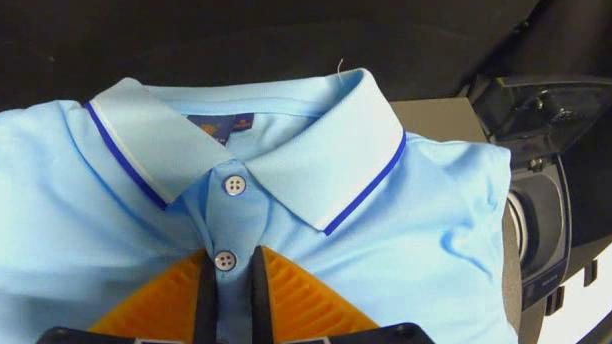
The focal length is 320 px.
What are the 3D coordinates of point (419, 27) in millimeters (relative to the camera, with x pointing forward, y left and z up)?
(691, -303, 388)

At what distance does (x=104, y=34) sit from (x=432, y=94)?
102.0 cm

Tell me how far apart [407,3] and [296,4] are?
10.45 inches

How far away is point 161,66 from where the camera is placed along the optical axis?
0.59 metres

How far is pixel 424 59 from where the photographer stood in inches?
32.84

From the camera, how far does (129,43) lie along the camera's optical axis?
0.50 m

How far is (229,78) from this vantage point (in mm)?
705

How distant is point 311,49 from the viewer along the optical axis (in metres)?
0.68

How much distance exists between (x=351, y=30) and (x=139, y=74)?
486 mm

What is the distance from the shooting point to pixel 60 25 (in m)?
0.38

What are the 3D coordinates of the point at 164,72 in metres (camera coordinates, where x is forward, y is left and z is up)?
(0.613, 0.302, 0.242)

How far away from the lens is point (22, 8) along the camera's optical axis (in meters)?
0.30

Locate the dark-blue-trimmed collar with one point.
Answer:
(304, 166)

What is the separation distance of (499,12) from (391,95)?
478 millimetres

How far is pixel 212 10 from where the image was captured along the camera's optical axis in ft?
1.62

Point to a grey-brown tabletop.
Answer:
[434,114]
